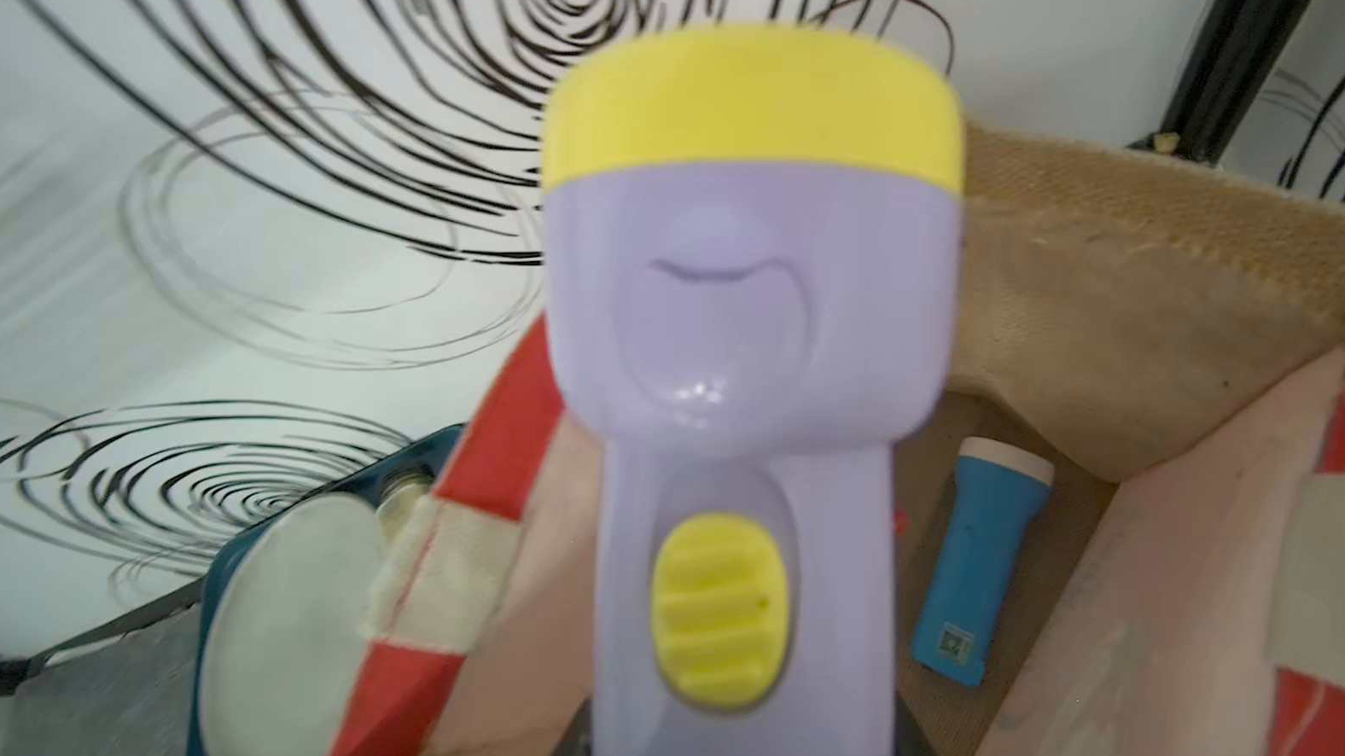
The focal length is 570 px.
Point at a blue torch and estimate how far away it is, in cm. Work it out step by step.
Position in the image: (982, 564)
Edge pixels: (950, 679), (1012, 447)
Apparent size = sqrt((1012 - 950)^2 + (679 - 447)^2) = 240 px
Real size: about 11.4 cm
Depth = focal length * real size / apparent size = 570 * 11.4 / 240 = 27.1 cm
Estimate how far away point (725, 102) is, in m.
0.057
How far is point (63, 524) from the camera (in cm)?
46.6
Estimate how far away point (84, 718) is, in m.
0.538
